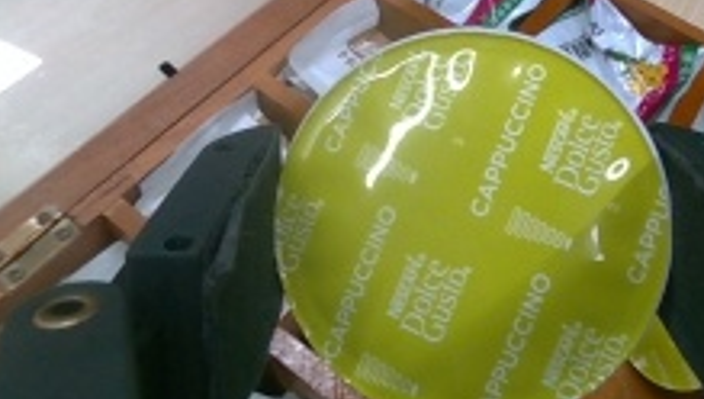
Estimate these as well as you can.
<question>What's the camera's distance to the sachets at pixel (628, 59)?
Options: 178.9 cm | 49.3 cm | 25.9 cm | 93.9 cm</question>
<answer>25.9 cm</answer>
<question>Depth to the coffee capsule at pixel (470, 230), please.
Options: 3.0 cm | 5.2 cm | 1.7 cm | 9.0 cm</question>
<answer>9.0 cm</answer>
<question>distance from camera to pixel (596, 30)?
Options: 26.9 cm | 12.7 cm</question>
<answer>26.9 cm</answer>
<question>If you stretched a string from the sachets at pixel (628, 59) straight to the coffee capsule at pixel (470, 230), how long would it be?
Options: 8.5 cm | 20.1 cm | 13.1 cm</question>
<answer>20.1 cm</answer>
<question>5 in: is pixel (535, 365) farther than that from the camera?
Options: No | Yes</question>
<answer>No</answer>
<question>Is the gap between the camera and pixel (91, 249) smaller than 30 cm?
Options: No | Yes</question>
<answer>Yes</answer>
